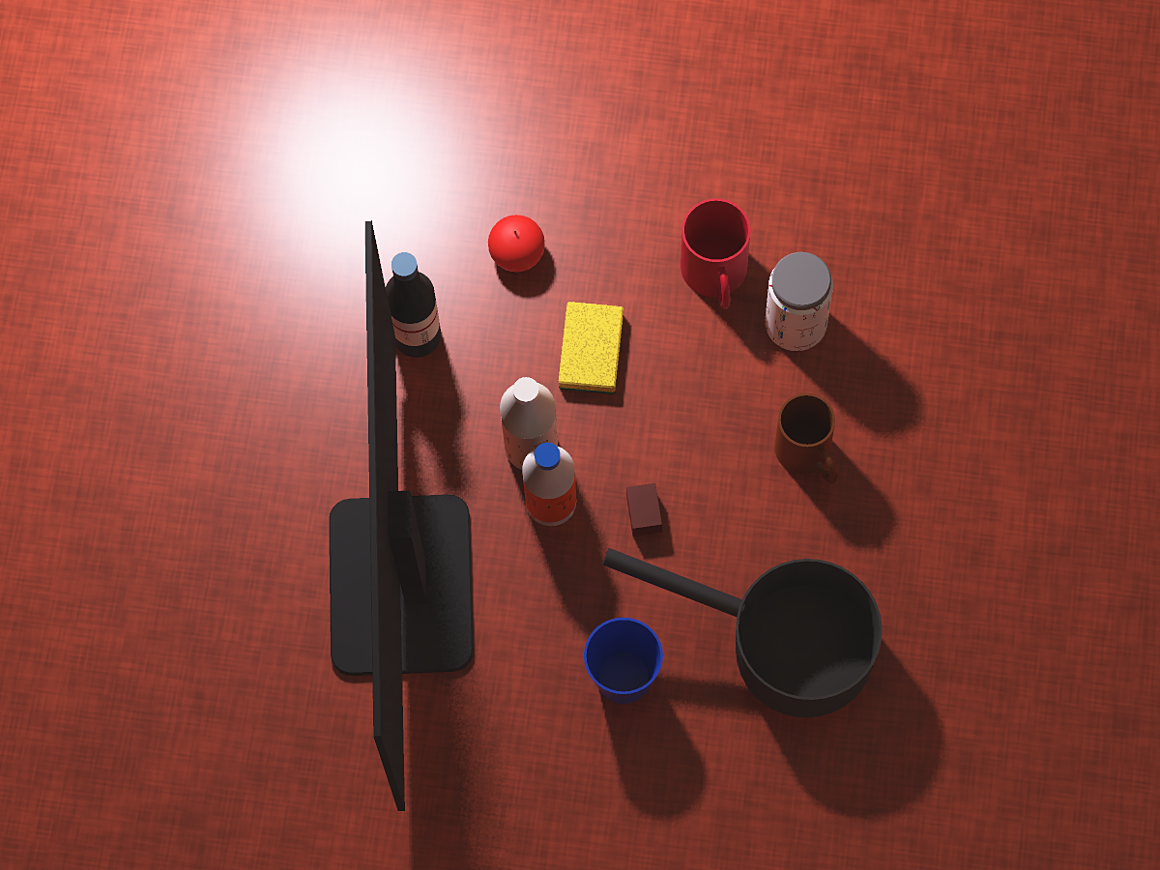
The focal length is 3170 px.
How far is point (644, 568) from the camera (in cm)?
369.2
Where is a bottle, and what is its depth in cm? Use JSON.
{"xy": [413, 307], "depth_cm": 376.5}
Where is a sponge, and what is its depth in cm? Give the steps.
Location: (591, 348)
Edge pixels: (586, 391), (595, 304)
Apparent size = sqrt((595 - 586)^2 + (391 - 304)^2) = 87 px
Physical size: about 11.1 cm
Depth = focal length * physical size / apparent size = 3170 * 11.1 / 87 = 404.4 cm
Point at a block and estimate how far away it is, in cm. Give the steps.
Location: (644, 509)
Edge pixels: (640, 486), (647, 533)
Apparent size = sqrt((647 - 640)^2 + (533 - 486)^2) = 48 px
Physical size: about 5.9 cm
Depth = focal length * physical size / apparent size = 3170 * 5.9 / 48 = 389.6 cm
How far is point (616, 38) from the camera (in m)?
4.045
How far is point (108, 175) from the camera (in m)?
3.994
